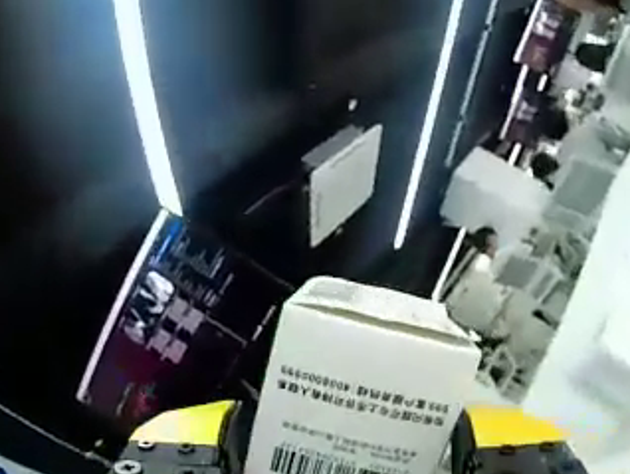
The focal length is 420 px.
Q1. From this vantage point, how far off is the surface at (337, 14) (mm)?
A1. 2778 millimetres

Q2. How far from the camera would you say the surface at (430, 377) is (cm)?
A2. 9.1 centimetres

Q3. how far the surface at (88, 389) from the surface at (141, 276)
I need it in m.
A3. 0.372 metres

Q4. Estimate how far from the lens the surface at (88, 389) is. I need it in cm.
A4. 93.7 centimetres

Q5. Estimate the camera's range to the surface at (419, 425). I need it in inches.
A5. 3.5 inches

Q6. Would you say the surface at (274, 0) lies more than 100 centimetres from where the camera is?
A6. yes

